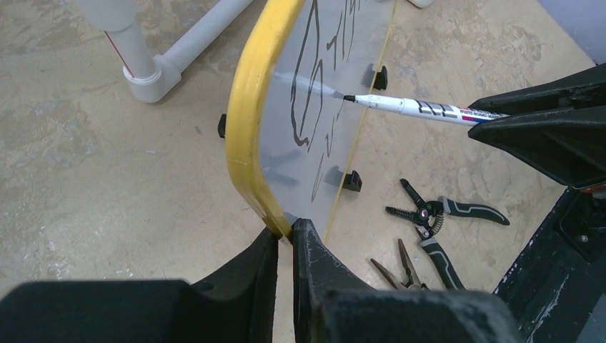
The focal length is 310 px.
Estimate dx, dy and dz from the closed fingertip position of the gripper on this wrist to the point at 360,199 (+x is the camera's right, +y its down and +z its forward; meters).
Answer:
(0.070, 0.005, 0.214)

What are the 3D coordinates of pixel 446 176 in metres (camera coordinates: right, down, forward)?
(0.183, 0.002, 0.402)

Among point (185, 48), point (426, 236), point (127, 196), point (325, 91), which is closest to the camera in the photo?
point (325, 91)

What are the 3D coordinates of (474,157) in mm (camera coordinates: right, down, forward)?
(230, -23, 421)

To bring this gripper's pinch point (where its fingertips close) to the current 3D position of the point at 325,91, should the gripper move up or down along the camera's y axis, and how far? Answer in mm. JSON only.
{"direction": "up", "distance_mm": 58}

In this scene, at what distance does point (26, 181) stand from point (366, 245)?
1.127 ft

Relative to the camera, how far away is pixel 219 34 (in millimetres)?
366

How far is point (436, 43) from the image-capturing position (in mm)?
462

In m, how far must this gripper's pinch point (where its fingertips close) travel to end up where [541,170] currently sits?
0.17

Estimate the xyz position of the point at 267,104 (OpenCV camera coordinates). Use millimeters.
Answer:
(-9, -16, 69)

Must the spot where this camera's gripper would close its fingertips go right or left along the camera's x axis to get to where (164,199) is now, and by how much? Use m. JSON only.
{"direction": "left", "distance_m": 0.137}

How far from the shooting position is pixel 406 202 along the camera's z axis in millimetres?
376

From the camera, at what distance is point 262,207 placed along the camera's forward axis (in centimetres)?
8.7

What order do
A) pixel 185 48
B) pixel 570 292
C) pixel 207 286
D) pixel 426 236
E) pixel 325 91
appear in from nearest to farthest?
pixel 207 286, pixel 325 91, pixel 185 48, pixel 426 236, pixel 570 292

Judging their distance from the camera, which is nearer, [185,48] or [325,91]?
[325,91]

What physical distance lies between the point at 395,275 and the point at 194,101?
0.30 metres

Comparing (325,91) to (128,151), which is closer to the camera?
(325,91)

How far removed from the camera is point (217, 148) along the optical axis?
33.7 cm

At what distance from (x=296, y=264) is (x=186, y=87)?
1.030ft

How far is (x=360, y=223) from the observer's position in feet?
1.16

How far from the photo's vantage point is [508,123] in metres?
0.17

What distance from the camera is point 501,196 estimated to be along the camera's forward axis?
41.5cm

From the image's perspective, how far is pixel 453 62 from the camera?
0.46m

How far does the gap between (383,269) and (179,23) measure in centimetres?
37.5

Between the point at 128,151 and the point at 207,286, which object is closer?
the point at 207,286

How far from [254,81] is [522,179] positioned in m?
0.49

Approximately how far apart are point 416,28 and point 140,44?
0.38 meters
